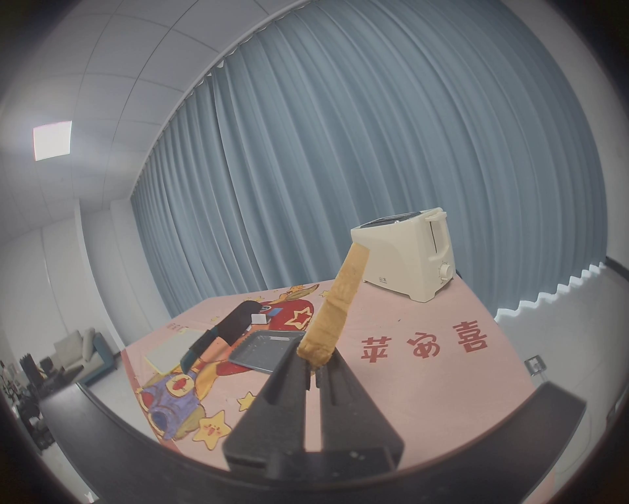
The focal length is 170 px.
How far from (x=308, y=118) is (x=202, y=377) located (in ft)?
4.25

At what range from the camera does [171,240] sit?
6.067 feet

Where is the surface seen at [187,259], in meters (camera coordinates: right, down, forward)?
(-1.558, 0.090, 1.792)

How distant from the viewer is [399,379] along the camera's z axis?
0.16m

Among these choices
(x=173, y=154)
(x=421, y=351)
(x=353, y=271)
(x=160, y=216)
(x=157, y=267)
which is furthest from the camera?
(x=157, y=267)

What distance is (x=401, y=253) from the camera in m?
0.30

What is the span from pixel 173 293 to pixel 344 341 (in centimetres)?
315.0

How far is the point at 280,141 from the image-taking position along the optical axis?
39.74 inches

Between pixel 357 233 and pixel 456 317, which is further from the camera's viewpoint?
pixel 357 233

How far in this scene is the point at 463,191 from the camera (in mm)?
722

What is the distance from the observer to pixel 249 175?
1192 millimetres

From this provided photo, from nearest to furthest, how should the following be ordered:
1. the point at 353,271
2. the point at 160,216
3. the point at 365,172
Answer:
1. the point at 353,271
2. the point at 365,172
3. the point at 160,216

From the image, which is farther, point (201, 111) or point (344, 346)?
point (201, 111)

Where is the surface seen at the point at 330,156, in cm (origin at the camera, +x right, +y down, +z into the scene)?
(9.5, -57.1, 93.4)

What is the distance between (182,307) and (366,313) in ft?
10.06

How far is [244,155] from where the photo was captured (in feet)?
3.79

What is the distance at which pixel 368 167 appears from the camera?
2.936 feet

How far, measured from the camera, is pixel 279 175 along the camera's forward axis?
1067 mm

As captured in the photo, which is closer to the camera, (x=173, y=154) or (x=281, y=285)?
(x=281, y=285)

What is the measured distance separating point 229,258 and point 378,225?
145.0cm

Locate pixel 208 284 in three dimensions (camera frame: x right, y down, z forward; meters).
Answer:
(-1.223, 0.374, 1.745)

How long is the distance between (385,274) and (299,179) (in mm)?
890

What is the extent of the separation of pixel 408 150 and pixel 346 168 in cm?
36.7
